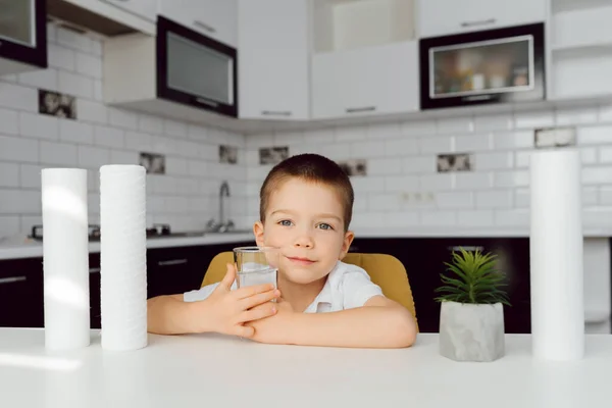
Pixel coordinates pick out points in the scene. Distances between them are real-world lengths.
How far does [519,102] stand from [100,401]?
3118mm

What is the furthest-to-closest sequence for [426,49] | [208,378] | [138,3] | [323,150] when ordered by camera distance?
[323,150] → [426,49] → [138,3] → [208,378]

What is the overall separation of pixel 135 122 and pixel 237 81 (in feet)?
2.21

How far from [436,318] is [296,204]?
6.50 ft

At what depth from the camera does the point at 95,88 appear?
308 cm

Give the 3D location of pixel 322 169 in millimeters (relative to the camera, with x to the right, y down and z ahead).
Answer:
(37, -76, 1351)

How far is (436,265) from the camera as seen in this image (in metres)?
3.13

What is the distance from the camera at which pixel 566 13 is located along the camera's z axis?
3475mm

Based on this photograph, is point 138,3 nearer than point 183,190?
Yes

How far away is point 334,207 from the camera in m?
1.33

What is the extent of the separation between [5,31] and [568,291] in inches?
83.4

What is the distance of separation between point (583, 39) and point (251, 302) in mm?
3254

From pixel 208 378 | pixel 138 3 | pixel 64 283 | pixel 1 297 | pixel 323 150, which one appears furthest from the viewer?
pixel 323 150

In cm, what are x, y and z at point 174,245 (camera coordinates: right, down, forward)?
(-57, 18, 265)

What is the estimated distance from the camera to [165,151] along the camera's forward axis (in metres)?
3.55

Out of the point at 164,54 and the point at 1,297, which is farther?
the point at 164,54

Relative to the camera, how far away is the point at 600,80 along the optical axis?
3.41 metres

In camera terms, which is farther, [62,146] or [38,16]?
[62,146]

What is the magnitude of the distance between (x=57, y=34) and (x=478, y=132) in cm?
240

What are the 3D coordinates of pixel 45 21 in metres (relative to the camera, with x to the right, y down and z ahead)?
(-0.99, -0.69, 2.30)

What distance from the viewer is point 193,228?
378cm

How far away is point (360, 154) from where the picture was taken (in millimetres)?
3994

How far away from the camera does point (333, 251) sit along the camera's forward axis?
1281mm
